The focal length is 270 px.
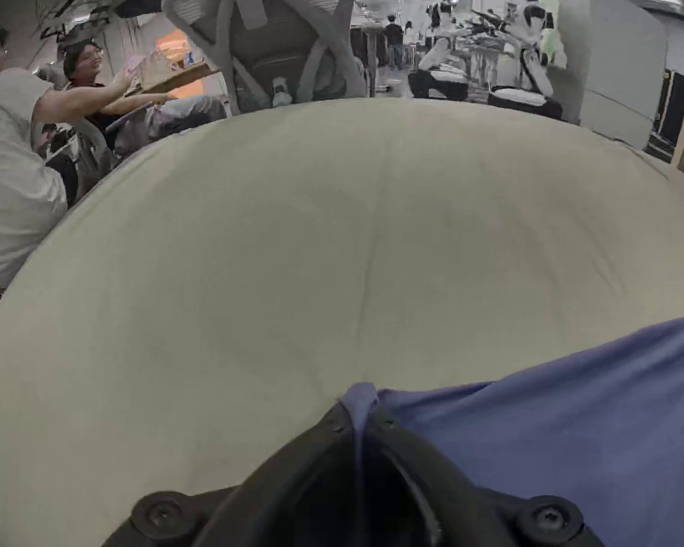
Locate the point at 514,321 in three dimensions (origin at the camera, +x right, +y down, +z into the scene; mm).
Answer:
(101, 27, 137)

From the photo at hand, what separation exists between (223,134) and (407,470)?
65.0 centimetres

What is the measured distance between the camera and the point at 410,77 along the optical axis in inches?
102.51

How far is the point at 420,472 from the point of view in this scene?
60 millimetres

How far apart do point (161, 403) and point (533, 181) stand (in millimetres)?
397

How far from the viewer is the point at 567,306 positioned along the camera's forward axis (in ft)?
0.45

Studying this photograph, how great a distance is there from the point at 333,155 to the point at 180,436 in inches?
13.02

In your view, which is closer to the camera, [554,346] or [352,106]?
[554,346]

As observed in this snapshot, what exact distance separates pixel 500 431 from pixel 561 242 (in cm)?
17.3

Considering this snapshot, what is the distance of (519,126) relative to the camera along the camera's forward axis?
0.42 m

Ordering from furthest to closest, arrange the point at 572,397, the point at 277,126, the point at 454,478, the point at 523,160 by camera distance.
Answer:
the point at 277,126
the point at 523,160
the point at 572,397
the point at 454,478

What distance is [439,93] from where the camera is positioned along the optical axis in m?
2.56

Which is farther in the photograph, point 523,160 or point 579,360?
point 523,160

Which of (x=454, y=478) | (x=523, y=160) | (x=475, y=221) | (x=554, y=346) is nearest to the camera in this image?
(x=454, y=478)

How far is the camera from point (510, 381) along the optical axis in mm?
107

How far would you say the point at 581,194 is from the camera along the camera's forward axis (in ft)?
0.76

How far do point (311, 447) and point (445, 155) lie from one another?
0.34 m

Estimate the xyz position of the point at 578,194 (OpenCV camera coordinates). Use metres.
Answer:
(0.277, -0.100, 0.232)

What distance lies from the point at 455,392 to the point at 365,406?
0.04 meters

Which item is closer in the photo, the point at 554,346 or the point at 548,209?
the point at 554,346

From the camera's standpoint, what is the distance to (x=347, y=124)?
434 mm

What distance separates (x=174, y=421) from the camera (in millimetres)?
118

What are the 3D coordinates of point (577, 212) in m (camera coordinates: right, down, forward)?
(0.244, -0.069, 0.207)
